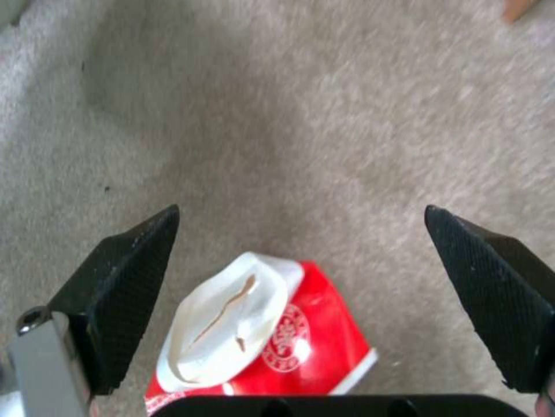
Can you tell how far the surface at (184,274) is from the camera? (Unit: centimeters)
23.1
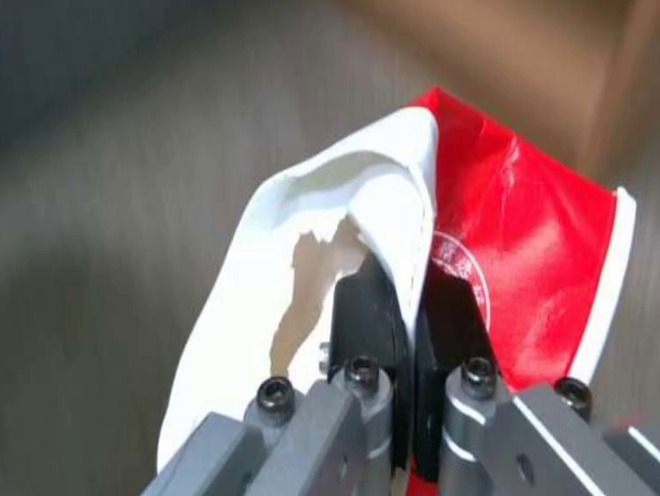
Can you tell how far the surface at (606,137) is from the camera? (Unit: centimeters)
21.3
